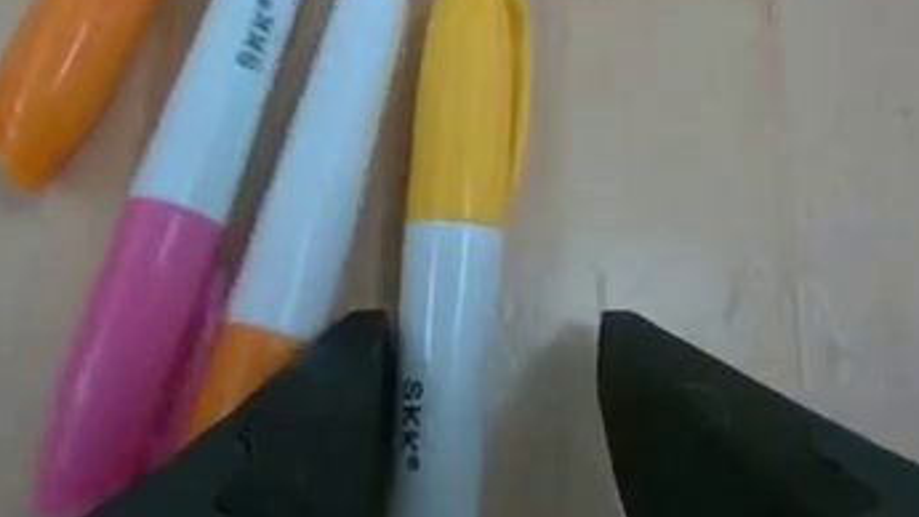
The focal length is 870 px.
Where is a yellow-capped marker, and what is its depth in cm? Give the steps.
Position in the image: (451, 281)
Opposite edges: (402, 302), (497, 310)
Apparent size = √((497 - 402)² + (310 - 302)²) = 95 px
Real size ≈ 1.0 cm
Depth = focal length × real size / apparent size = 870 × 1.0 / 95 = 9.2 cm
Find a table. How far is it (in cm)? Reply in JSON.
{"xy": [829, 27], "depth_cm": 11.3}
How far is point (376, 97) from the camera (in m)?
0.097
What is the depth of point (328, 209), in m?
0.091
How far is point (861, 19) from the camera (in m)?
0.114
